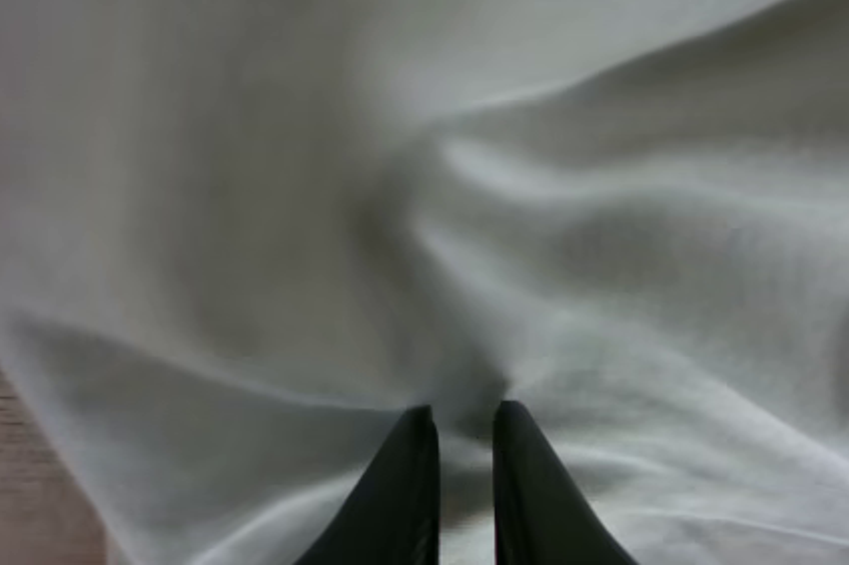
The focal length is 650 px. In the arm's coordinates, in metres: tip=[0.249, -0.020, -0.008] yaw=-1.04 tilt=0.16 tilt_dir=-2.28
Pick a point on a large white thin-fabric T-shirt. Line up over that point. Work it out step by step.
Large white thin-fabric T-shirt: pixel (597, 131)
Spot straight below the gripper: (465, 412)
Offset right in the picture: about 0.014 m
Offset up in the picture: about 0.047 m
Picture right, in the arm's axes = (cos(yaw), sin(yaw)) = (cos(-1.04), sin(-1.04)) = (0.506, -0.862)
Picture up, in the arm's axes = (-sin(yaw), cos(yaw)) = (0.862, 0.506)
Move = offset right * picture right + offset up * picture up = 0.014 * (0.506, -0.862) + 0.047 * (0.862, 0.506) = (0.048, 0.012) m
Target = tip + move = (0.249, -0.020) + (0.048, 0.012) = (0.297, -0.008) m
Length of the move = sqrt(0.048^2 + 0.012^2) = 0.049 m
Lined up before the move (within 0.02 m)? 0.049 >= 0.02, so no
